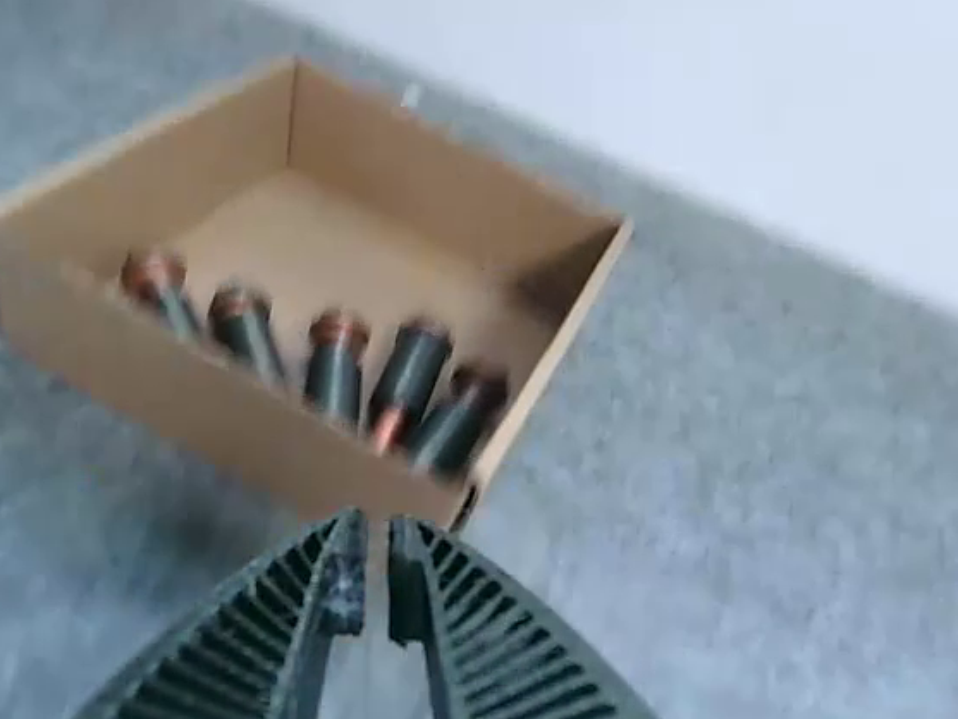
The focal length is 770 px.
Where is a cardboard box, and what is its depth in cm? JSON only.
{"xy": [294, 184], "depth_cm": 33.3}
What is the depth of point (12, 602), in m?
0.19
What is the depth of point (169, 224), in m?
0.28
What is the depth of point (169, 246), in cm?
28.5
